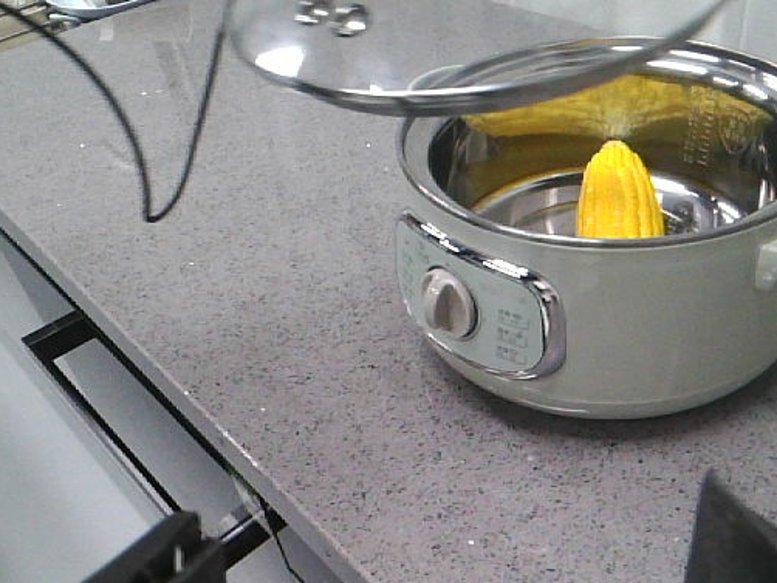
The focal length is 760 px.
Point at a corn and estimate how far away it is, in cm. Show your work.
Position in the image: (618, 204)
Opposite edges: (581, 188), (653, 188)
Size in the image = 653 − 581 = 72 px
True size ≈ 4.3 cm
Distance = focal length × true size / size in the image = 760 × 4.3 / 72 = 45.4 cm
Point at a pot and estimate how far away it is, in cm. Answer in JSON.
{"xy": [562, 323], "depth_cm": 36.9}
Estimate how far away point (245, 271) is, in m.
0.585
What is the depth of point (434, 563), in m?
0.383
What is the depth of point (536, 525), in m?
0.394
